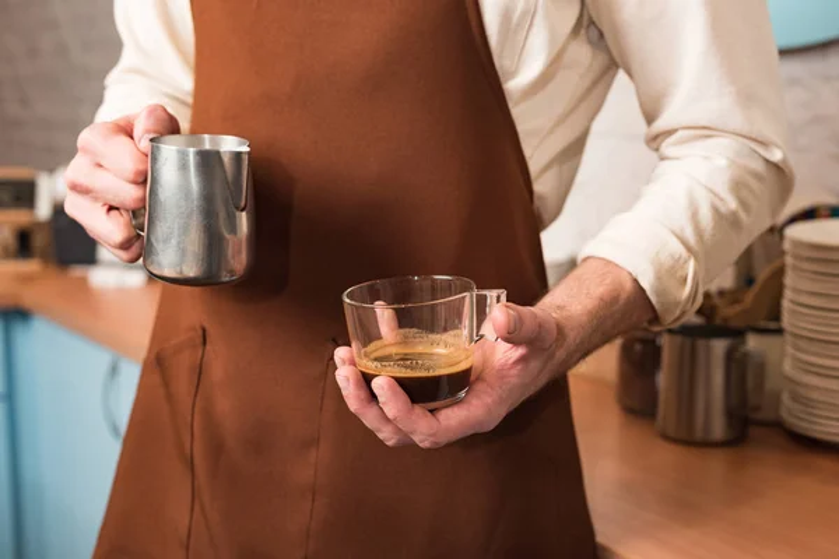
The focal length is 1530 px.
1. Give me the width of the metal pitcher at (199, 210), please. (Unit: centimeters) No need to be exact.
7 cm
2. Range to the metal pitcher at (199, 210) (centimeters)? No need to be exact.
About 102 cm.
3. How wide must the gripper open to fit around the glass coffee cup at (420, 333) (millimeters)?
About 82 mm across.
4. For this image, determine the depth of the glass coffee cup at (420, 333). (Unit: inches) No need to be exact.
Around 39 in.
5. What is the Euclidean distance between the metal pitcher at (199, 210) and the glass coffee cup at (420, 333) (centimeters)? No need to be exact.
The distance is about 17 cm.
